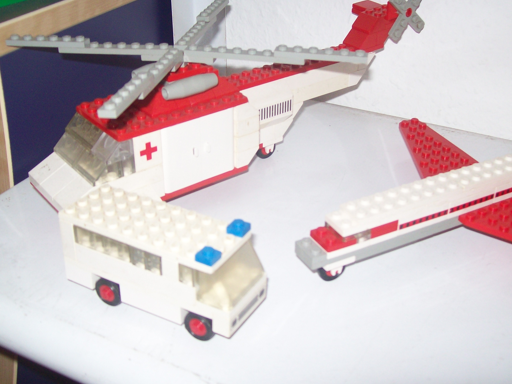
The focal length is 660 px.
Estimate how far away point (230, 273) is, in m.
0.269
